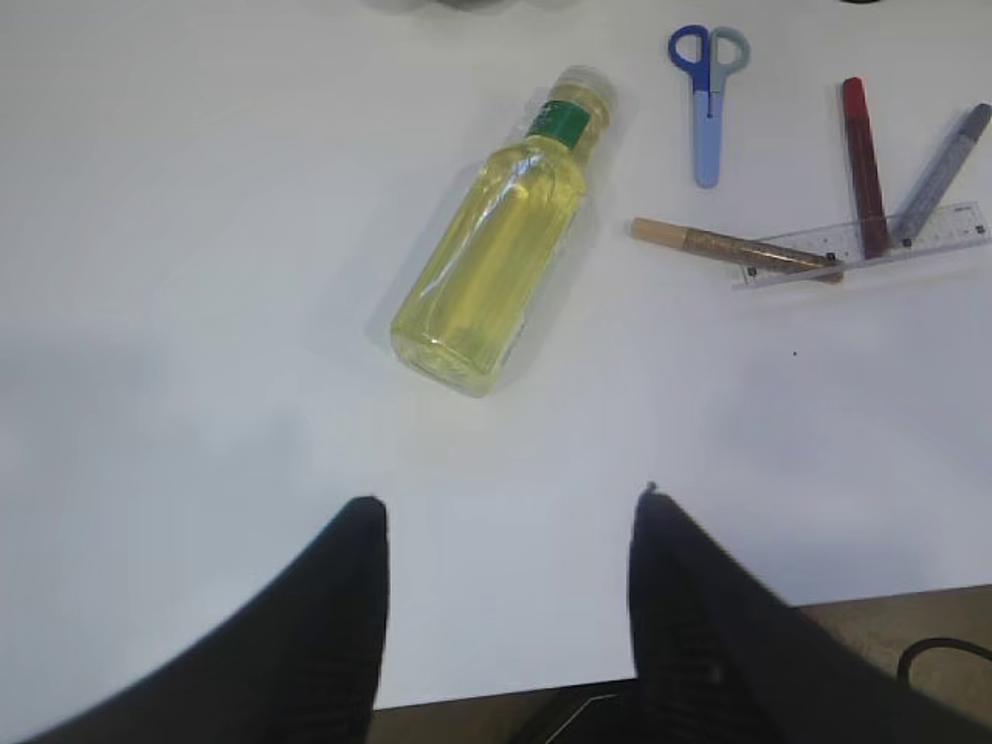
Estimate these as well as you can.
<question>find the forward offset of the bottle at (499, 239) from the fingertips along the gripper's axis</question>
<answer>29.7 cm</answer>
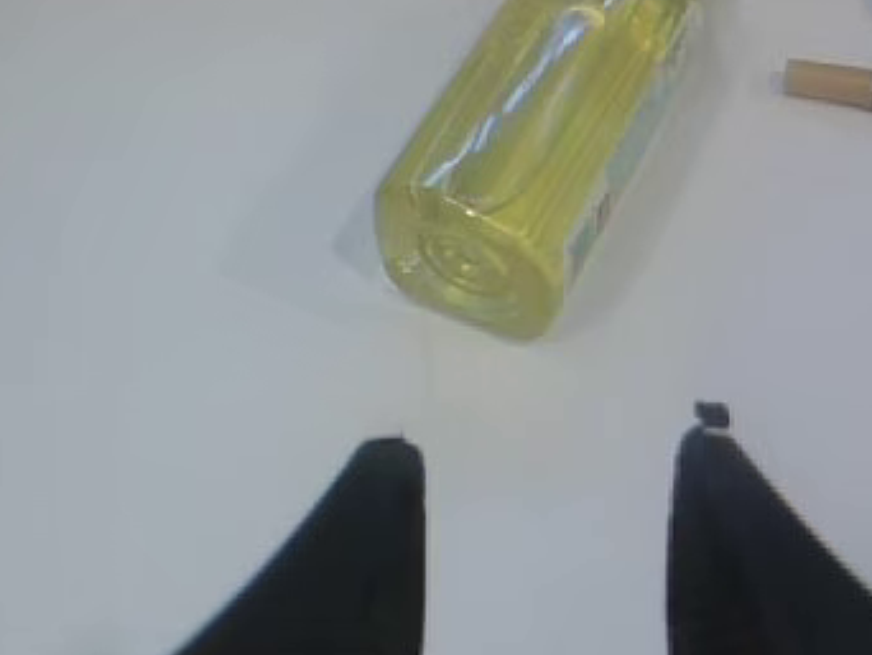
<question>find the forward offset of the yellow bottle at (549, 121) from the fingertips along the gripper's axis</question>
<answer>26.1 cm</answer>
